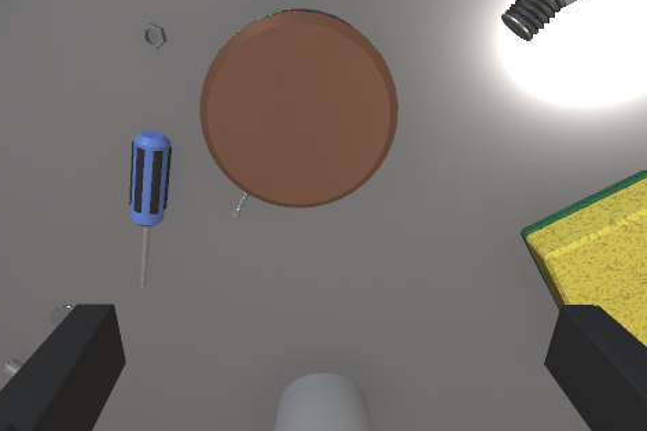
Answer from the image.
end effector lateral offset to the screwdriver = 0.084 m to the left
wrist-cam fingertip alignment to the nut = 0.078 m to the left and 0.060 m up
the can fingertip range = 0.106 m
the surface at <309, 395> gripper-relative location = 0.001 m to the left, 0.153 m down and 0.125 m forward
